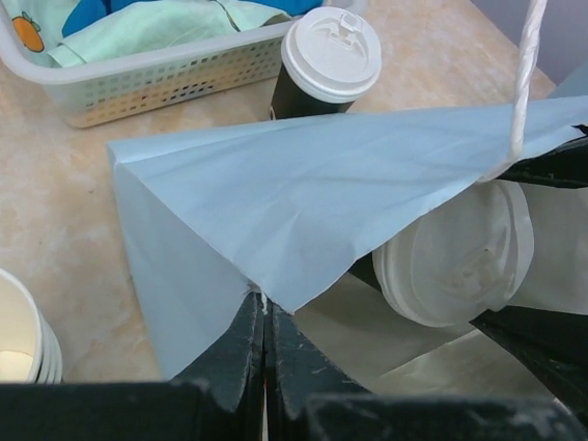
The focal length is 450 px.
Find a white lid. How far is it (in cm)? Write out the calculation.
Pixel: (451, 265)
Opposite edges: (391, 305), (530, 220)
Size in the image = sqrt((530 - 391)**2 + (305 - 220)**2) = 163 px
Real size ~ 8.2 cm
Distance = focal length * real size / size in the image = 450 * 8.2 / 163 = 22.6 cm
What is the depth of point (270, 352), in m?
0.099
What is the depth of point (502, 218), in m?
0.215
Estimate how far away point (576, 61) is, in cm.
67.0
